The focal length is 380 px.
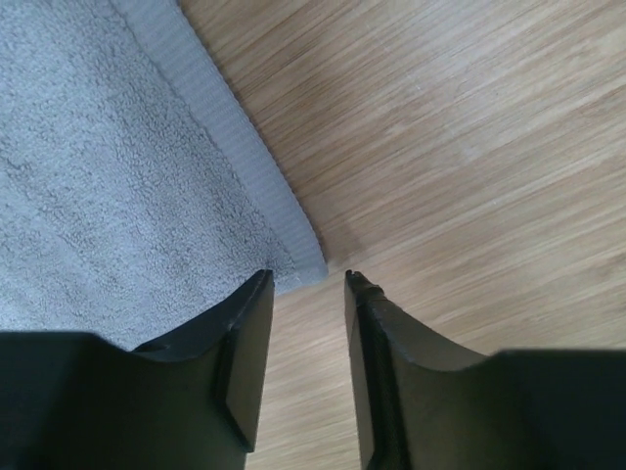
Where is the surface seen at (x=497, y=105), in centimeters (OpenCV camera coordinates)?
(5.8, -4.1, 12.0)

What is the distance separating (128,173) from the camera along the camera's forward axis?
0.445ft

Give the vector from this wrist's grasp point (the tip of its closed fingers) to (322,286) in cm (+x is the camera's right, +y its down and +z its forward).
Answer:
(0.6, 0.4, 1.3)

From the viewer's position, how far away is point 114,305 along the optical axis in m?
0.171

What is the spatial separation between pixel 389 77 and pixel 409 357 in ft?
0.281

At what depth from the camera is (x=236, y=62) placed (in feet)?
0.378

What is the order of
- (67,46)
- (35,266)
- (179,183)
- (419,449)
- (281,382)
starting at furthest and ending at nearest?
(281,382) → (35,266) → (179,183) → (67,46) → (419,449)

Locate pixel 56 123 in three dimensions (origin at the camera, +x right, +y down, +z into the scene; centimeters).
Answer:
(-8.6, -3.7, 12.6)

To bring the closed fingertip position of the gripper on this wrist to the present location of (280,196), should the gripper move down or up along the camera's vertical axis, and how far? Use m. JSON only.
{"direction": "up", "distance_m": 0.032}

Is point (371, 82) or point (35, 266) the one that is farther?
point (35, 266)

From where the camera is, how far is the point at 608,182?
13.4 cm

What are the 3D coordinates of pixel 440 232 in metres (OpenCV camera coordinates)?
(0.048, -0.001, 0.147)

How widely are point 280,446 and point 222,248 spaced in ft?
0.493

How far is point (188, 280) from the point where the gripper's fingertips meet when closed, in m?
0.052

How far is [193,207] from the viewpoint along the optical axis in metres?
0.143

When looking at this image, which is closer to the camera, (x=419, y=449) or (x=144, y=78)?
(x=419, y=449)

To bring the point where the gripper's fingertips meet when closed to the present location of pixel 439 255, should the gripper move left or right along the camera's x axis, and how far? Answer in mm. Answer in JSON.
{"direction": "right", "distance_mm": 53}

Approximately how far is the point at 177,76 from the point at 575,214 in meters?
0.147

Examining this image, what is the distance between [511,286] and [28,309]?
215 millimetres

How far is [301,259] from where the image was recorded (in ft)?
0.506

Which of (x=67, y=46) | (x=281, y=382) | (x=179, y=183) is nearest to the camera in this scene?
(x=67, y=46)

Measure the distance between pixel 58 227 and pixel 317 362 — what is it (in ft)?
0.421

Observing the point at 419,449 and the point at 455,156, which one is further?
the point at 455,156

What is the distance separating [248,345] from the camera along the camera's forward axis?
0.101 meters

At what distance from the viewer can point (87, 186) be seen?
140 mm

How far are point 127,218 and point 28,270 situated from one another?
0.057 metres

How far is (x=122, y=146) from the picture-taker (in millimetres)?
130
